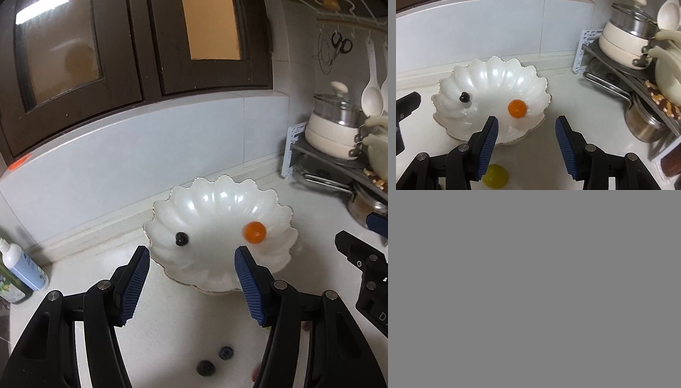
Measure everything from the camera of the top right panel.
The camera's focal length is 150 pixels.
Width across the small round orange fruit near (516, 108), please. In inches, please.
I'd say 1.8 in.
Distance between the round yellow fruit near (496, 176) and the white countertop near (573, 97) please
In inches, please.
Close to 12.2 in.
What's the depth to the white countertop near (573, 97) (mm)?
Depth: 427 mm.
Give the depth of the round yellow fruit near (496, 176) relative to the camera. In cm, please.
It's about 21.1 cm away.
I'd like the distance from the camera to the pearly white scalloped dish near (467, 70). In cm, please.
That's 41.3 cm.
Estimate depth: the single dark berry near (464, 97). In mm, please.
About 369 mm from the camera.
